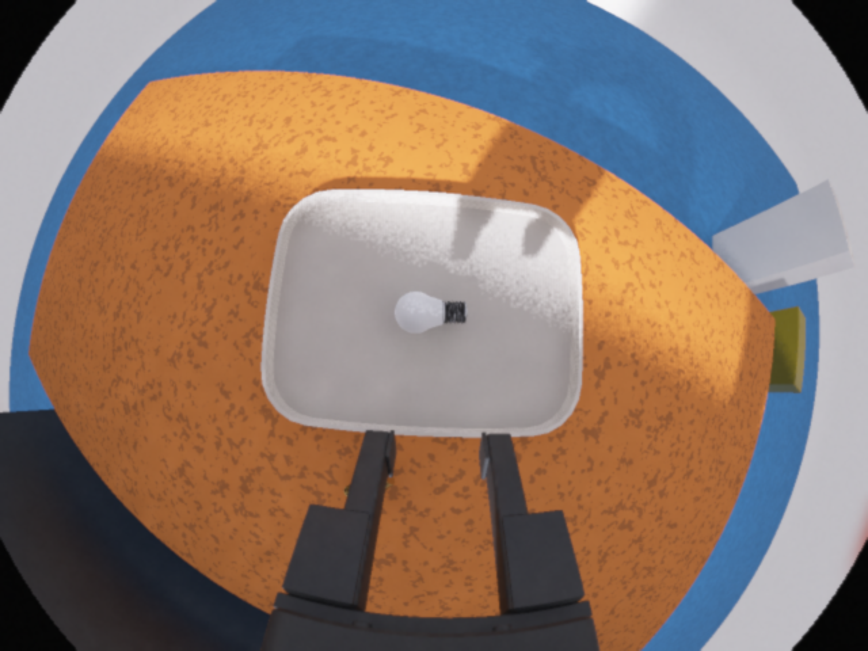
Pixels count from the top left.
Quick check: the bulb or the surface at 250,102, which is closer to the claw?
It would be the bulb.
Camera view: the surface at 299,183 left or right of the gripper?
The answer is left.
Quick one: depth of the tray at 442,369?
Maybe 22 cm.
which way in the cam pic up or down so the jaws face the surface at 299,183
Head up to aim at the surface at 299,183.
